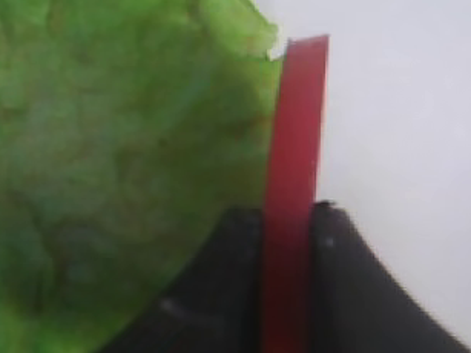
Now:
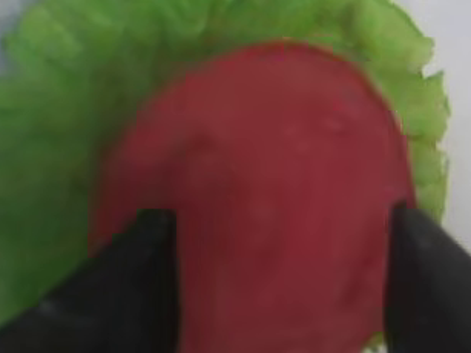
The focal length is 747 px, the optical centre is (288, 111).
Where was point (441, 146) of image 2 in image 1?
hidden
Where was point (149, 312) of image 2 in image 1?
on the gripper
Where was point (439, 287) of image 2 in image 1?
on the gripper
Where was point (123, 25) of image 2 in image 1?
out of view
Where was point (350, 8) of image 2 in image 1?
out of view
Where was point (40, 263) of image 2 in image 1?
out of view
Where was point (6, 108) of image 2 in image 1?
out of view
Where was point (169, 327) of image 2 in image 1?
on the gripper
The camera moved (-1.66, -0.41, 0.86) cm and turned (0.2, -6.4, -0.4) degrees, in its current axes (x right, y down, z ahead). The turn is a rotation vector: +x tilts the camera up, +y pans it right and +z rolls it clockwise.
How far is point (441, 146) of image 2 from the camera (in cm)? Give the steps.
Match in image 1: hidden, so can't triangulate
Depth: about 21.1 cm
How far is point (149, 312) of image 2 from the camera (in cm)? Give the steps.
Match in image 1: it moves with the camera, so can't triangulate
Depth: about 9.9 cm
